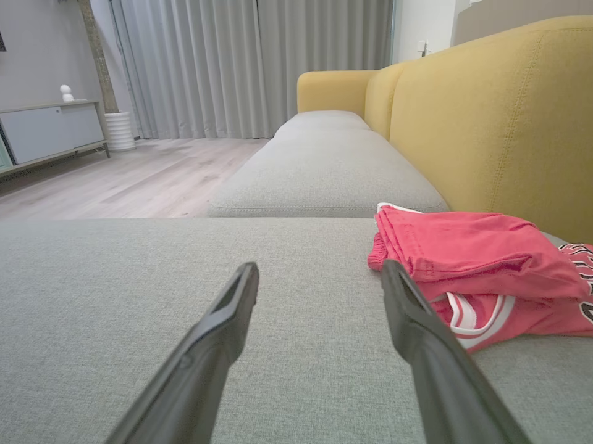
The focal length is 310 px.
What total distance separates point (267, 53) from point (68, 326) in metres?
3.822

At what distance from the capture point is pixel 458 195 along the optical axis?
26.76 inches

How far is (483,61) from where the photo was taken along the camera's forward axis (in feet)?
2.041

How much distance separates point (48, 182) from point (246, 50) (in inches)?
94.01

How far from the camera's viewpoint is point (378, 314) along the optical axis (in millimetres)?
258

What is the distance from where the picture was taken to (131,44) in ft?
11.821

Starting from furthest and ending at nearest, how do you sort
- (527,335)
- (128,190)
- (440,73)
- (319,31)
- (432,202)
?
(319,31), (128,190), (440,73), (432,202), (527,335)

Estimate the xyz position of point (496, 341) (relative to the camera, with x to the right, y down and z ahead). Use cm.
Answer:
(15.7, 9.4, 22.0)

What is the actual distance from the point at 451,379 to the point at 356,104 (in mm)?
2918

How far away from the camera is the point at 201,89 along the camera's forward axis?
372.9 centimetres

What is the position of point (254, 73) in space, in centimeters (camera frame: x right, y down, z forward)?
(-46.8, -168.2, 361.6)

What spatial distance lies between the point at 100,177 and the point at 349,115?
6.263 ft

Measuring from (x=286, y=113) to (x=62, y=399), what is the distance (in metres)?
3.819

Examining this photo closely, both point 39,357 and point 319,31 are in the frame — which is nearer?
point 39,357

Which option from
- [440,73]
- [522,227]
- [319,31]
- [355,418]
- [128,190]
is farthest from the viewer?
[319,31]

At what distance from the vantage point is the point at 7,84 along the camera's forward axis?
2.326 m

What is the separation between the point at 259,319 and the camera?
258mm

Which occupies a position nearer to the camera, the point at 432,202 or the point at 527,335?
the point at 527,335

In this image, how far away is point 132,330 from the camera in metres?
0.255

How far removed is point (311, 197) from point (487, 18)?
119.6 centimetres

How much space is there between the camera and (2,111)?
78.84 inches

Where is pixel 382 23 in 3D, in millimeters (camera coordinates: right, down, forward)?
(915, -2115, 3320)
